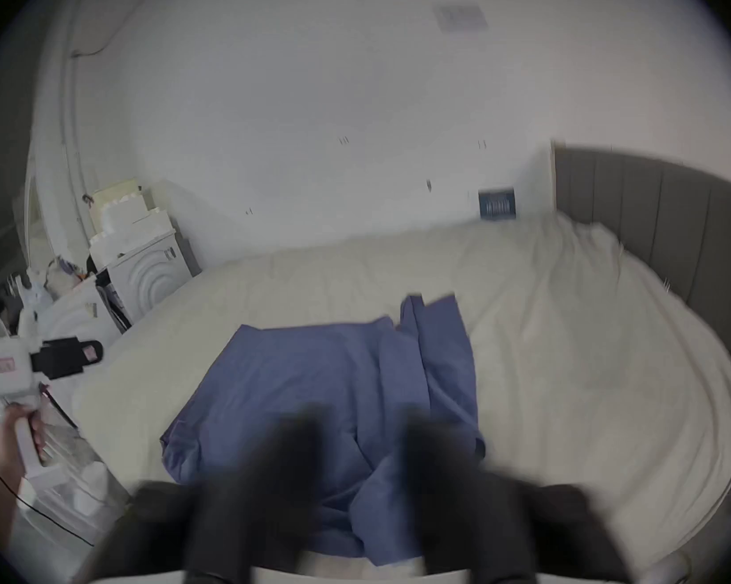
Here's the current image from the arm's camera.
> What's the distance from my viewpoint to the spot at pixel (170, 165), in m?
~1.217 metres.
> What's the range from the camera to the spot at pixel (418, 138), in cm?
~96.1 centimetres.
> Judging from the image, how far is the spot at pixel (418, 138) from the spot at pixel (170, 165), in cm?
~157.7 centimetres.
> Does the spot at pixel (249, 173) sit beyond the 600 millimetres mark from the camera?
Yep.
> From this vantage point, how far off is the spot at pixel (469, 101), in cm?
~82.5 centimetres.
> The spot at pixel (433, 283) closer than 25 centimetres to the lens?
Nope.
